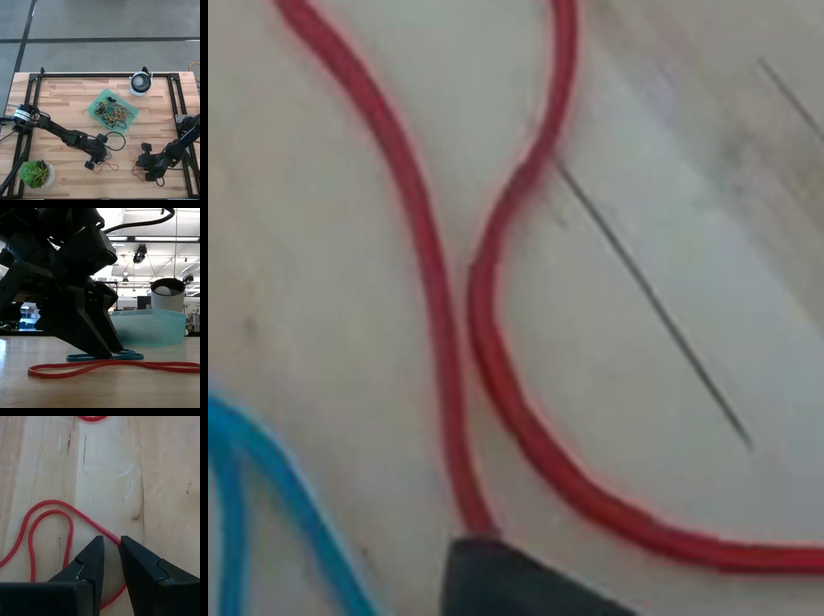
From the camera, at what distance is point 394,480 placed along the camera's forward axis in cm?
11.7

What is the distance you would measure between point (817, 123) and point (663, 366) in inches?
1.19

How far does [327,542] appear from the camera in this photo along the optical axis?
111 mm

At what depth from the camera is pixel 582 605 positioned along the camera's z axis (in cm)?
9.5

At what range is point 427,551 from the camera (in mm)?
115

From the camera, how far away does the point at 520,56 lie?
0.451 ft

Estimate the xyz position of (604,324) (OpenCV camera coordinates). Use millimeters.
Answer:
(7, 2, 127)

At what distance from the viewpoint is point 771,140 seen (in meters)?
0.138

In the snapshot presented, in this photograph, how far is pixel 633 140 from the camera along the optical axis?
13.6 centimetres

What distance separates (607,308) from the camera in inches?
5.02

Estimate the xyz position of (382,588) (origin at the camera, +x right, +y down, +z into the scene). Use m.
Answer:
(-0.011, 0.023, 0.112)

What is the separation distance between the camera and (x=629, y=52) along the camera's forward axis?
5.51 inches

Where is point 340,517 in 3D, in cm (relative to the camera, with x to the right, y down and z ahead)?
(-1.5, 1.8, 11.4)

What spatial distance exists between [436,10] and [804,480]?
5.6 centimetres

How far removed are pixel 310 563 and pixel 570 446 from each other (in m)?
0.025
